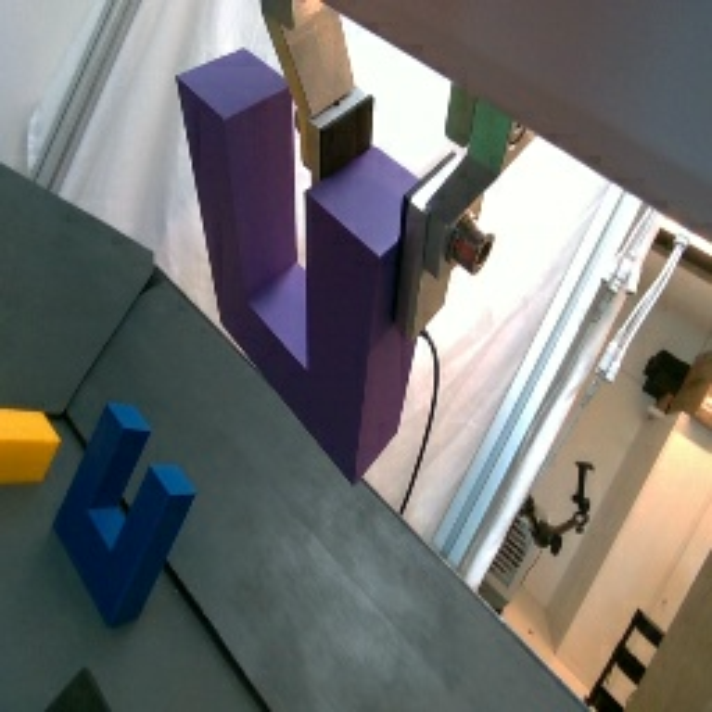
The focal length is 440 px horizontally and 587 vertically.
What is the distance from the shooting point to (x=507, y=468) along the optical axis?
0.520 metres

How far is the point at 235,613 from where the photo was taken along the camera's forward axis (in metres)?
0.417

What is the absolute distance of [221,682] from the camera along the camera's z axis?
1.240 ft

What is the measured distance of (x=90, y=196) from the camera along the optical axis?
816mm

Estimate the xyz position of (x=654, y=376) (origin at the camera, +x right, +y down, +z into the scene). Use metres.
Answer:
(3.236, 0.140, 4.538)

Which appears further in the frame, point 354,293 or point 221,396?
point 221,396

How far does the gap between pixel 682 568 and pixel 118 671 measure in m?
4.617

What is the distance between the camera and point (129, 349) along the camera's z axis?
0.578 m

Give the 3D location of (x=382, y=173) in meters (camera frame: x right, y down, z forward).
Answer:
(0.011, -0.043, 0.136)

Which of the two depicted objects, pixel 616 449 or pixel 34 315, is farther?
pixel 616 449

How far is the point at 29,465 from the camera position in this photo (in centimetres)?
40.0

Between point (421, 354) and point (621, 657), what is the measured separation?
11.348 feet

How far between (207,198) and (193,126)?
0.023 m

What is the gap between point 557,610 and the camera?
4.209m

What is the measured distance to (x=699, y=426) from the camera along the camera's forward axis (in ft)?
12.335

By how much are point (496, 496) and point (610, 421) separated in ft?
16.440

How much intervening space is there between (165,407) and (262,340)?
390 mm

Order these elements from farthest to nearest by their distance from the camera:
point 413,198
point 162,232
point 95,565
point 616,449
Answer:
1. point 616,449
2. point 162,232
3. point 95,565
4. point 413,198

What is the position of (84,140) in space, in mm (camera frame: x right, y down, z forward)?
(-516, -322, 846)

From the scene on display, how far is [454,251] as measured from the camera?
11.3 cm

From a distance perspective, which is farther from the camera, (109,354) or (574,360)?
(109,354)

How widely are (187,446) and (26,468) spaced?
0.156 m

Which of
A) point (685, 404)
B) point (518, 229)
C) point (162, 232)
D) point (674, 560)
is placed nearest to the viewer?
point (518, 229)
